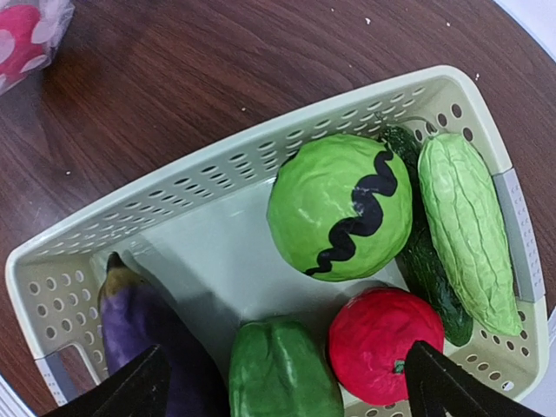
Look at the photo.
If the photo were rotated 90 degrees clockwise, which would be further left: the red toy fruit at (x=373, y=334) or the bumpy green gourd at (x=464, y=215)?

The red toy fruit.

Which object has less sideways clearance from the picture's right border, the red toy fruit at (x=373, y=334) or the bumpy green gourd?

The bumpy green gourd.

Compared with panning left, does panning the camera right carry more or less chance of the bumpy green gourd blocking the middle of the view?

More.

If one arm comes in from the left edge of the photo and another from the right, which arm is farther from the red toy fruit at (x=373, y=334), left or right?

Left.

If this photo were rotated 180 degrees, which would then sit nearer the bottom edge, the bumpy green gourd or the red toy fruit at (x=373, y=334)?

The bumpy green gourd.

